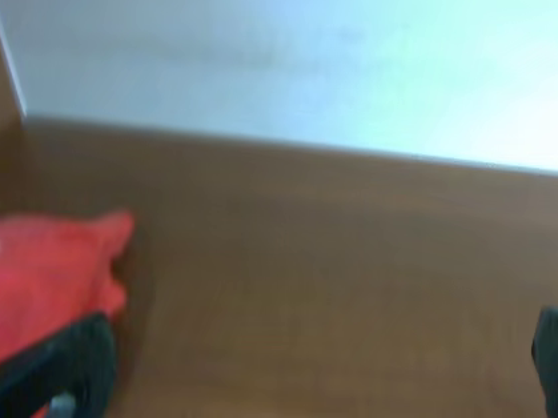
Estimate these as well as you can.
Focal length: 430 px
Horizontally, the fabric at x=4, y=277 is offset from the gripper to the left.
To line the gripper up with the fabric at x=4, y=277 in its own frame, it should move 0.235 meters to the left and 0.129 meters down.
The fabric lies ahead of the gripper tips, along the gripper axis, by 0.177 meters.
